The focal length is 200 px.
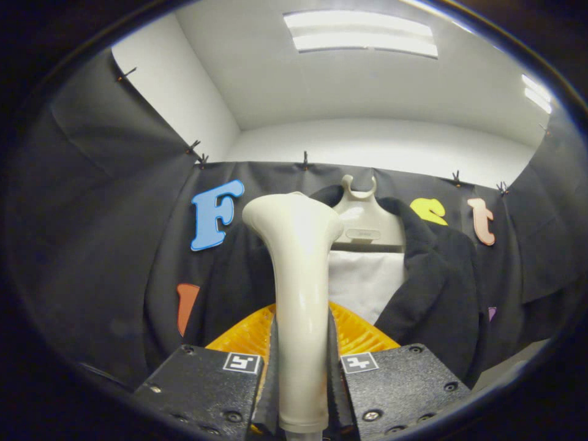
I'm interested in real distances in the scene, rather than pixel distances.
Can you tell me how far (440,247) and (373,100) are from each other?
1.656 meters

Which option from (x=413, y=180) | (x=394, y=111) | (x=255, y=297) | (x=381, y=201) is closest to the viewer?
(x=255, y=297)

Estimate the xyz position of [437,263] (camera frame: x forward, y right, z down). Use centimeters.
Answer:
(18.9, 17.0, 5.7)

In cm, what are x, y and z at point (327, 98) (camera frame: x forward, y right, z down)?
(138.1, 26.5, -118.1)

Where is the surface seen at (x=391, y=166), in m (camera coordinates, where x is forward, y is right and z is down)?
(1.025, 0.554, -0.366)

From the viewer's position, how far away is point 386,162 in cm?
106.0

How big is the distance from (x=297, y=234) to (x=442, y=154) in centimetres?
137.1

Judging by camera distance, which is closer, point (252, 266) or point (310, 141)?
point (252, 266)

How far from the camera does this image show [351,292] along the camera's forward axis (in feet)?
0.665

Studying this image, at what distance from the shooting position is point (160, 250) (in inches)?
26.92

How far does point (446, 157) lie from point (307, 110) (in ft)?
4.002

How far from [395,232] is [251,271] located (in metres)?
0.203

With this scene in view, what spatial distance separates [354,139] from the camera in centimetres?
127.4

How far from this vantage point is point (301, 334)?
0.094 m

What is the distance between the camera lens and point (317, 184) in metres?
0.880

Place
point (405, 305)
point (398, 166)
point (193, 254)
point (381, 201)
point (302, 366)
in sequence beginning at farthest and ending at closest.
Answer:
1. point (398, 166)
2. point (193, 254)
3. point (381, 201)
4. point (405, 305)
5. point (302, 366)

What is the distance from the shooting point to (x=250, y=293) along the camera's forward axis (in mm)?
210

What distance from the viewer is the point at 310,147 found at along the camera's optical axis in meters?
1.350

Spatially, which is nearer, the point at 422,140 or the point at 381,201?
the point at 381,201

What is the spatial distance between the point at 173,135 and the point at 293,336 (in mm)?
1149

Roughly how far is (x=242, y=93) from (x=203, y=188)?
125.4 centimetres

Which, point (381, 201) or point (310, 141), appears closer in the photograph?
point (381, 201)

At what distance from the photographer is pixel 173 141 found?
0.835 m
